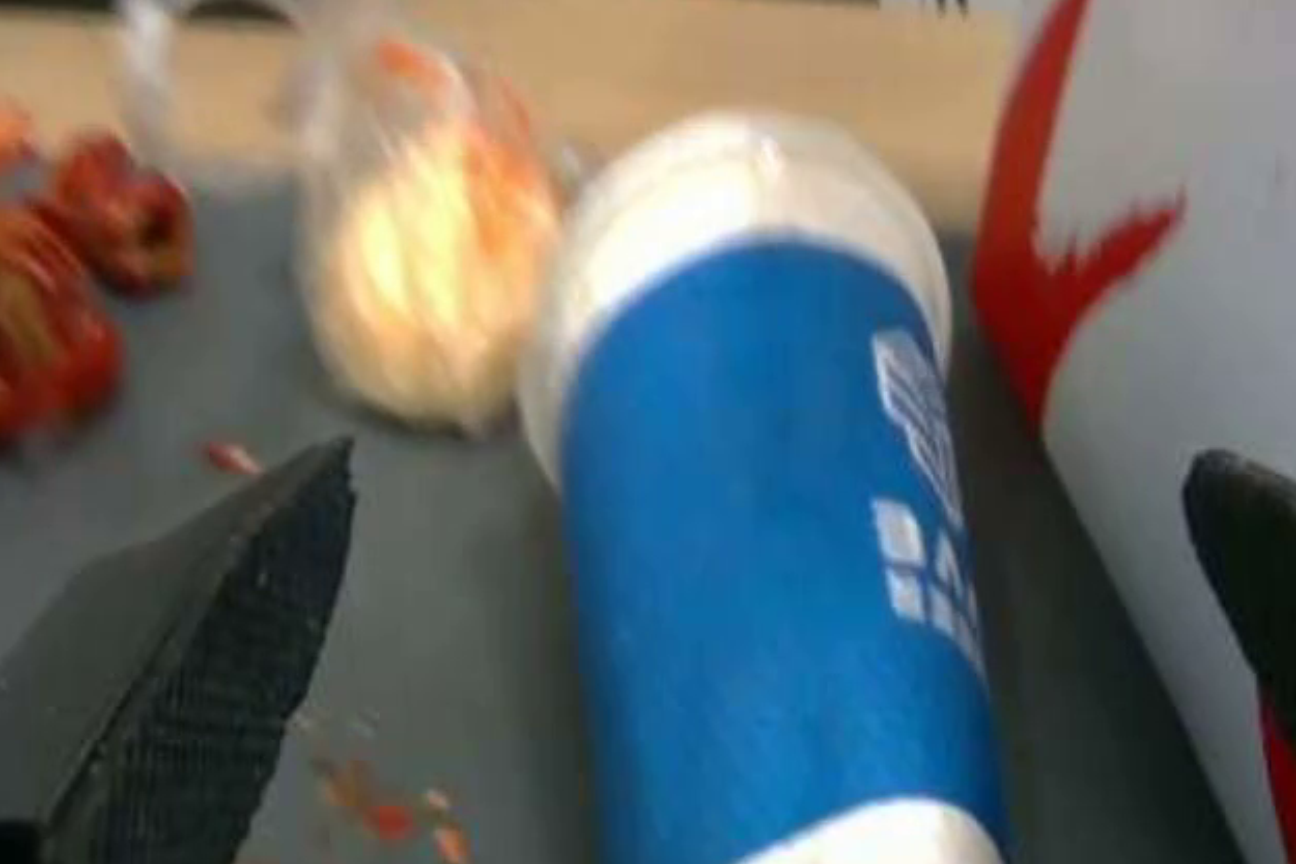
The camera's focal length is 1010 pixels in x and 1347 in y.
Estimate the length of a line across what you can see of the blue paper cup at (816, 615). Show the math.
True span ≈ 6.5 cm
Edges: (579, 642), (974, 598)
Span in pixels = √((974 - 579)² + (642 - 598)²) = 397 px
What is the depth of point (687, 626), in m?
0.15
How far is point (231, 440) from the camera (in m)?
0.28
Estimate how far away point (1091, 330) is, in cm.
22.4
